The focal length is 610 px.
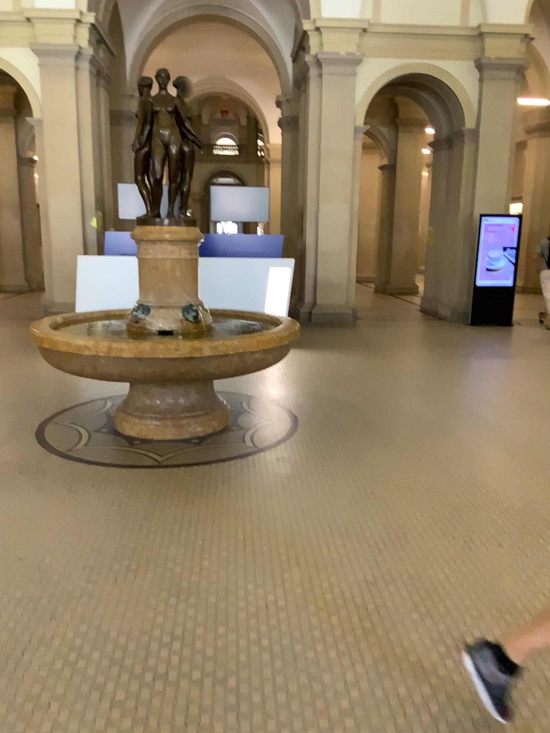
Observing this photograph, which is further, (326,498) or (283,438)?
(283,438)

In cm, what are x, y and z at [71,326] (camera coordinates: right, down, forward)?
(-156, -29, 465)

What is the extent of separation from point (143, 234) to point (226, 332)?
2.95ft

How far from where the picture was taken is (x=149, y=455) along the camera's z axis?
4047 millimetres

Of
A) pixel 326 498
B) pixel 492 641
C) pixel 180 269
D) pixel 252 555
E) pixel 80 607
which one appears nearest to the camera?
pixel 492 641

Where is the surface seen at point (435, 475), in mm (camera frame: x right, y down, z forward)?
(985, 687, 3777)

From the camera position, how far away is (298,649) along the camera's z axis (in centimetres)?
217

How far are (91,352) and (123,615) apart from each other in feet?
6.44

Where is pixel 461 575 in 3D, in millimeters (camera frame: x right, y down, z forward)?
(805, 919, 2656)

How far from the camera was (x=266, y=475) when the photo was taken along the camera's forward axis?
3.77 meters

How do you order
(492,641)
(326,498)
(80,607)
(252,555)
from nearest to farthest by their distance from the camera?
(492,641) → (80,607) → (252,555) → (326,498)

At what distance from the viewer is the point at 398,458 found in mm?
4062

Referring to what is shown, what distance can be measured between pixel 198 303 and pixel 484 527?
2593 mm

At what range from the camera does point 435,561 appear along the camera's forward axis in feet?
9.10

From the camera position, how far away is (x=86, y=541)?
2.92 m

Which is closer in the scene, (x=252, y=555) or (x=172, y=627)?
(x=172, y=627)

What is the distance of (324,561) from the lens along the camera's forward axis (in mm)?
2768

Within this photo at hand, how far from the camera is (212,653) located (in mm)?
2148

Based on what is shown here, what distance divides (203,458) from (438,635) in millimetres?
2096

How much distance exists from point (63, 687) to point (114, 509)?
1.32m

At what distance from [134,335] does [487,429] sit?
2.73 meters

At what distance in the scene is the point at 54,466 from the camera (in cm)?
386

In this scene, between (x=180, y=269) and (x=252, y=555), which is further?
(x=180, y=269)
